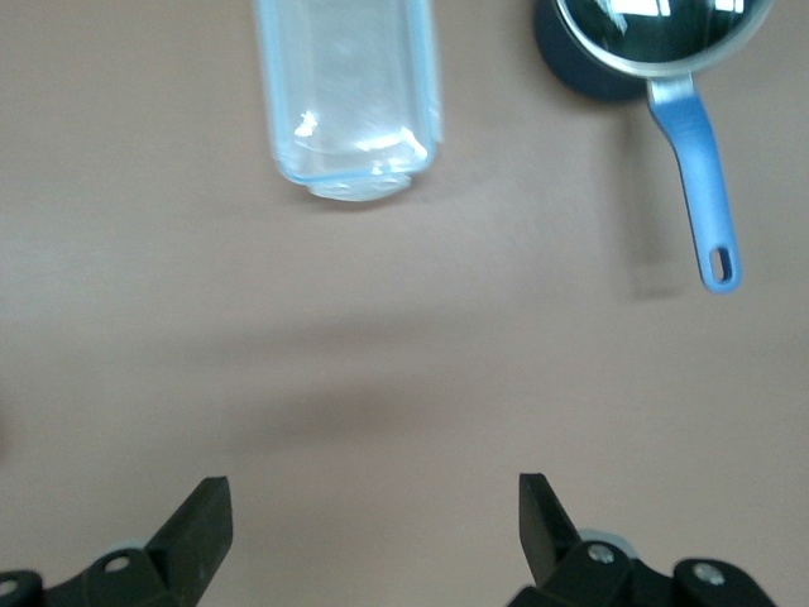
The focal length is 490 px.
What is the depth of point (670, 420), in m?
0.491
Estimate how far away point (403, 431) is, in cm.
50.0
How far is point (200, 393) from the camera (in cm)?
50.4
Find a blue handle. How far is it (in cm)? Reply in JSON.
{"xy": [675, 104], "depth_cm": 38.7}
